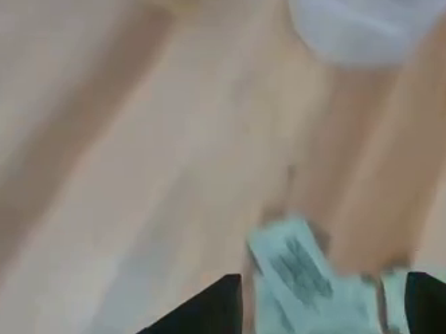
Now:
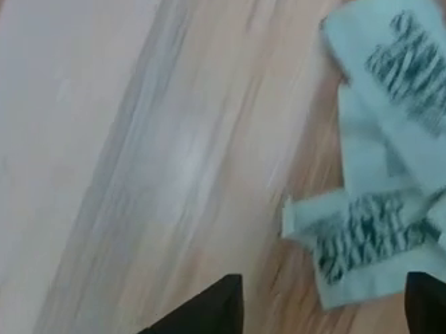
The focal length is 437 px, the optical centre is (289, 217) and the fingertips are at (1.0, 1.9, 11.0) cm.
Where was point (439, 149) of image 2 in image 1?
[310, 315]
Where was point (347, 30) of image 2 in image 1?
[262, 244]
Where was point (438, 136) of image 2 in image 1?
[310, 307]
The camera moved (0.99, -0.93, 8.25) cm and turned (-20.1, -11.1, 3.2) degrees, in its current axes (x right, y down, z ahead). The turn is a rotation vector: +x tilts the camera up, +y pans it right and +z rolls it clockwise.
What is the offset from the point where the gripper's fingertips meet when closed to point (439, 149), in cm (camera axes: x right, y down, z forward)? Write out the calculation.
Same point in image 1: (310, 315)
Lens distortion: small
With the camera's turn undone = (310, 315) rotated by (20.1, 11.1, -3.2) degrees = (398, 156)
Disparity in x = 398 - 439 = -41 px
Pixels from centre = 398 - 289 = 109 px
Depth = (focal length * move right - pixels from centre * move ahead) / disparity = (437 * 0.99 - 109 * 8.25) / (-41) = (432.63 - 899.25) / (-41) = -466.62 / (-41) = 11.4 cm
Right of the camera = (x - centre x) * depth / focal length = (439 - 289) * 11.4 / 437 = 3.9 cm
Down from the camera = (y - centre y) * depth / focal length = (149 - 217) * 11.4 / 437 = -1.8 cm
Offset = (right, down, depth) - fingertips = (3.9, -1.8, 11.4) - (1.0, 1.9, 11.0) = (2.9, -3.7, 0.4) cm
Between the fingers? no
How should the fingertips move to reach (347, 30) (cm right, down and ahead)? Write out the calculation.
Same point in image 1: (262, 244)
Lens distortion: small
With the camera's turn undone = (262, 244) rotated by (20.1, 11.1, -3.2) degrees = (346, 85)
Disparity in y = 85 - 30 = 55 px
Pixels from centre = 85 - 217 = -132 px
Depth = (focal length * move down - pixels from centre * move ahead) / disparity = (437 * (-0.93) - (-132) * 8.25) / 55 = (-406.41 - (-1089)) / 55 = 682.59 / 55 = 12.4 cm
Right of the camera = (x - centre x) * depth / focal length = (347 - 289) * 12.4 / 437 = 1.6 cm
Down from the camera = (y - centre y) * depth / focal length = (30 - 217) * 12.4 / 437 = -5.3 cm
Offset = (right, down, depth) - fingertips = (1.6, -5.3, 12.4) - (1.0, 1.9, 11.0) = (0.6, -7.2, 1.4) cm
Between the fingers? no
